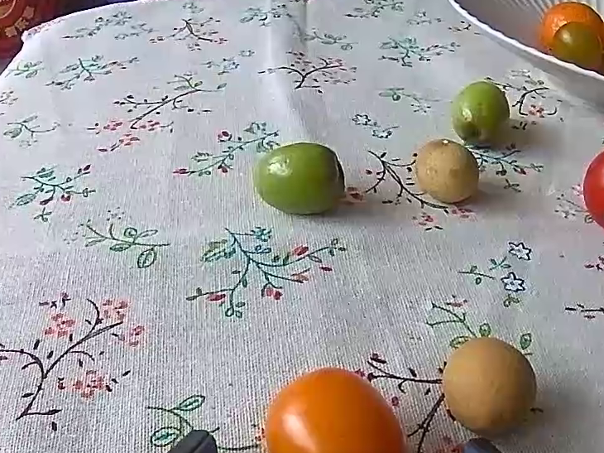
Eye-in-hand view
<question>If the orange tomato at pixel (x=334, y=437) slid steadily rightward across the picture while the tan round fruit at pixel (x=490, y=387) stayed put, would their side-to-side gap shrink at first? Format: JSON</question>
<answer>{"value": "yes"}</answer>
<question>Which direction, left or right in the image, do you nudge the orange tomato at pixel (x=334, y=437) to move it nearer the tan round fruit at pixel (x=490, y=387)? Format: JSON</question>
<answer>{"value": "right"}</answer>
